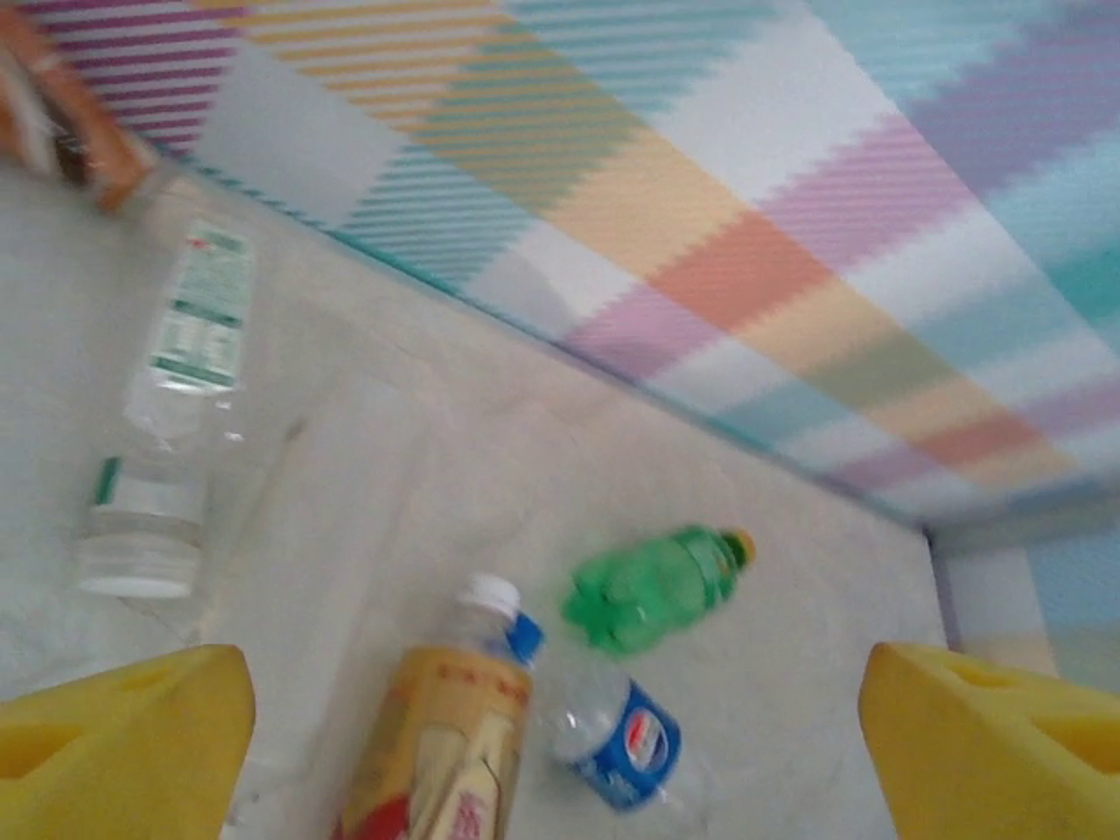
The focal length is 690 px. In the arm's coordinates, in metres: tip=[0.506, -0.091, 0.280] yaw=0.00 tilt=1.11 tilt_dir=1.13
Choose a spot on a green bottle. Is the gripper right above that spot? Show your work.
Green bottle: pixel (665, 587)
Going straight down, the gripper lands at: (128, 752)
Offset right in the picture ≈ 0.250 m
Offset up in the picture ≈ 0.093 m
Picture right, in the arm's axes = (cos(yaw), sin(yaw)) = (cos(0.00), sin(0.00)) = (1.000, 0.000)
Picture up, in the arm's axes = (-sin(yaw), cos(yaw)) = (0.000, 1.000)
Move = offset right × picture right + offset up × picture up = 0.250 × (1.000, 0.000) + 0.093 × (0.000, 1.000) = (0.250, 0.093) m
Target = tip + move = (0.506, -0.091) + (0.250, 0.093) = (0.756, 0.002) m
Distance to move = √(0.250² + 0.093²) = 0.267 m
Lined up (within 0.02 m)? 0.267 ≥ 0.02, so no
